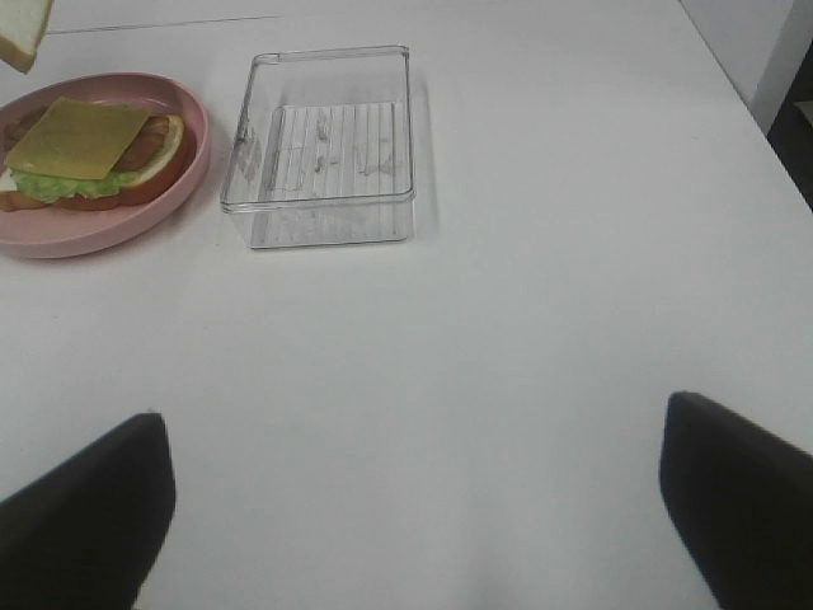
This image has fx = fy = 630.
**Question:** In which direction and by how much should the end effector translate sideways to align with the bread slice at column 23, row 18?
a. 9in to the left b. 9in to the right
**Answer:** a

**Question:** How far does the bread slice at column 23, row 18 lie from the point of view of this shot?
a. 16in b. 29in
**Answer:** a

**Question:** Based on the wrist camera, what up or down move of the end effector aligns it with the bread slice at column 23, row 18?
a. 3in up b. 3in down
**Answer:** a

